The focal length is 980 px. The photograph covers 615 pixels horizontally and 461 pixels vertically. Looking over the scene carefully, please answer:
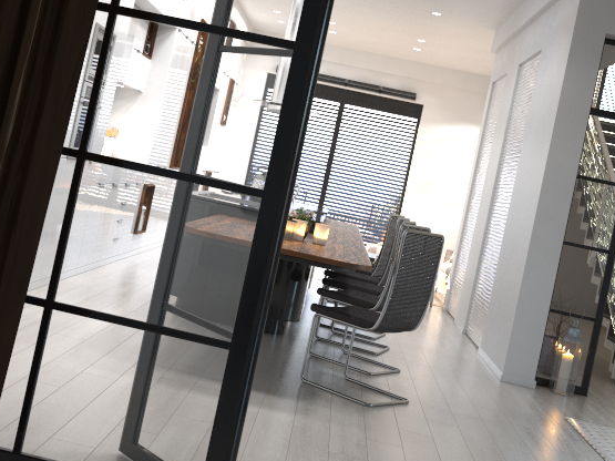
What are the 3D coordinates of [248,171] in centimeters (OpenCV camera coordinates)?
(-20, -20, 332)

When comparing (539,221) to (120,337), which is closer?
(120,337)

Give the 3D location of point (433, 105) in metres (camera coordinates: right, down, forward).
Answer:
(2.02, -2.00, 15.72)

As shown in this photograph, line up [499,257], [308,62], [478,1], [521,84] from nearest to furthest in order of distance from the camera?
1. [308,62]
2. [499,257]
3. [521,84]
4. [478,1]

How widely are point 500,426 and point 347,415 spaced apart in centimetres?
110

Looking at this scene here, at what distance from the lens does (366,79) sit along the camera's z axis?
1574 centimetres

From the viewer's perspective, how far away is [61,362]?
133 inches

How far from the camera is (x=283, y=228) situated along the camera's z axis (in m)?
3.31

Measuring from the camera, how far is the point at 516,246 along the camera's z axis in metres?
7.92

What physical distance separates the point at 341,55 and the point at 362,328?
10.6 metres

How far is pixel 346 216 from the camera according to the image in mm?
16064

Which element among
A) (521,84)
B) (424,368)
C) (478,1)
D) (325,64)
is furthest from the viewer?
(325,64)

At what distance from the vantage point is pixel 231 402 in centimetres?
335

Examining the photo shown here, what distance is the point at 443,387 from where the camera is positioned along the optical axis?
22.1 ft

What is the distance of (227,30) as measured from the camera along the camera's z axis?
3.29 meters

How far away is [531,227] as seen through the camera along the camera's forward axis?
7498 millimetres

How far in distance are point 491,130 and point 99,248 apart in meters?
8.12

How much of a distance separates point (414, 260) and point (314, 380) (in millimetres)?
967

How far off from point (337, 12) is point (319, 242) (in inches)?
280

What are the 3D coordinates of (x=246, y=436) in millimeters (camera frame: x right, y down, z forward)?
(-274, 911, 4470)

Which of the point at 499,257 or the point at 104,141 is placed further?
the point at 499,257

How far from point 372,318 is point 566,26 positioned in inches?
126
